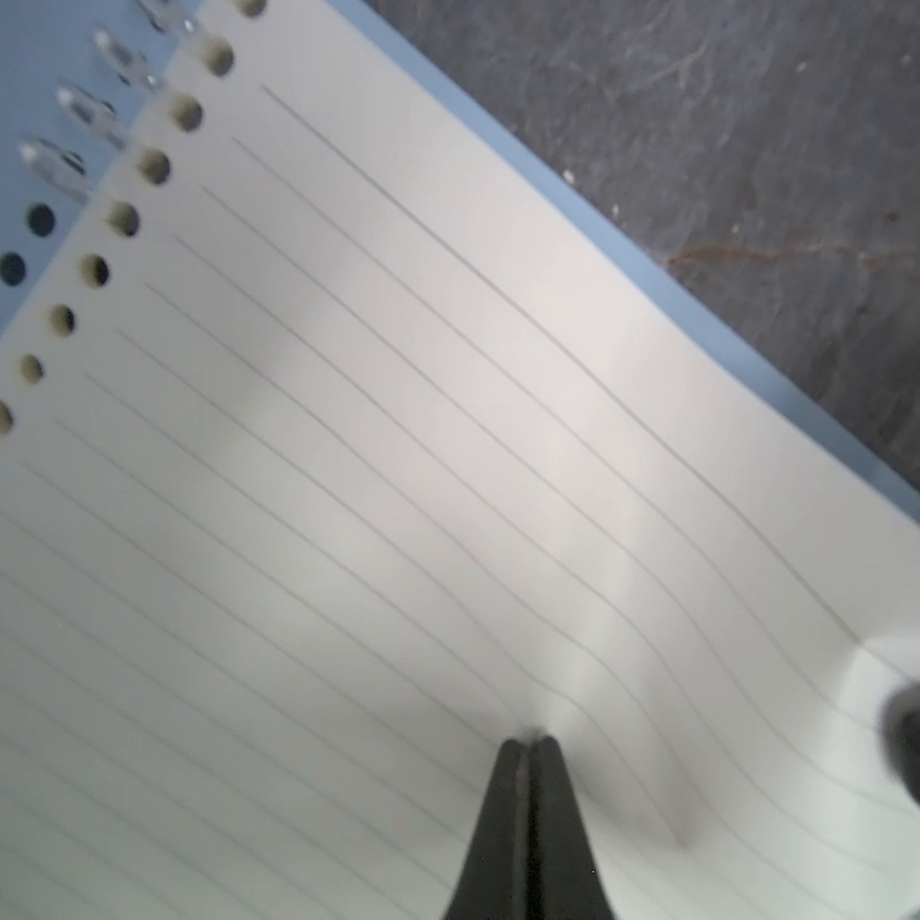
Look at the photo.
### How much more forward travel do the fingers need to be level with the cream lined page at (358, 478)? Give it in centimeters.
1.6 cm.

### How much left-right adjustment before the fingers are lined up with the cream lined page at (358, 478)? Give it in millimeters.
Left 30 mm.

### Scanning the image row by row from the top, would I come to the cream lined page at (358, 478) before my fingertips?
Yes.

